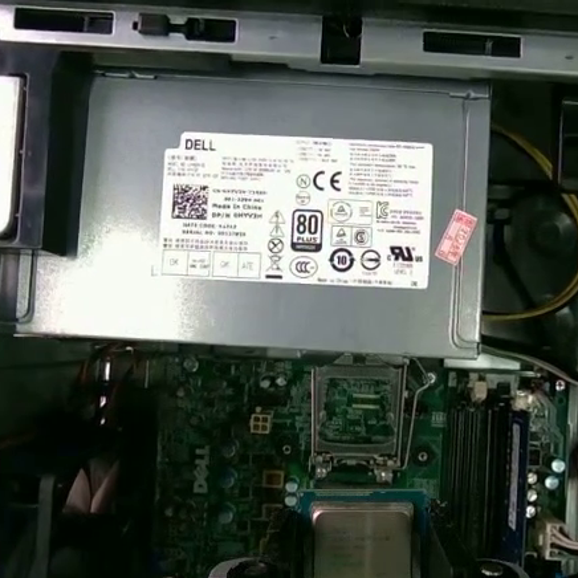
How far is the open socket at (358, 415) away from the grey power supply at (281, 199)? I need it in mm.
167

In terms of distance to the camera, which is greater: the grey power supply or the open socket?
open socket

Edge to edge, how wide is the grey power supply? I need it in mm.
79

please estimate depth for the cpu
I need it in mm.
149

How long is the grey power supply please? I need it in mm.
117

